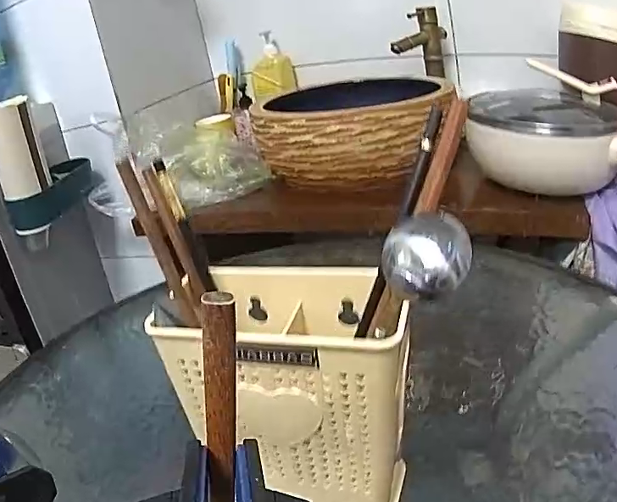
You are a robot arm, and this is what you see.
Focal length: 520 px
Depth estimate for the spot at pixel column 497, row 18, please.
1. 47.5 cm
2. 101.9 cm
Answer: 2.
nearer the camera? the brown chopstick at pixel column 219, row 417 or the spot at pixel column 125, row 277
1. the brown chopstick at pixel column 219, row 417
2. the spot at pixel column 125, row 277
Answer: 1.
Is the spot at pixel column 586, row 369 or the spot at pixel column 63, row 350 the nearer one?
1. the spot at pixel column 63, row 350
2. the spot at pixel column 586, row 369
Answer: 2.
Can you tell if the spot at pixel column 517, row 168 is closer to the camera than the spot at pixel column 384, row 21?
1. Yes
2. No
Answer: 1.
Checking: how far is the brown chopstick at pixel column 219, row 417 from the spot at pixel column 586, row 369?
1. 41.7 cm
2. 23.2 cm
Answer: 1.
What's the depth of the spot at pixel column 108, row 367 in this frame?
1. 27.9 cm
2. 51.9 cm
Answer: 2.
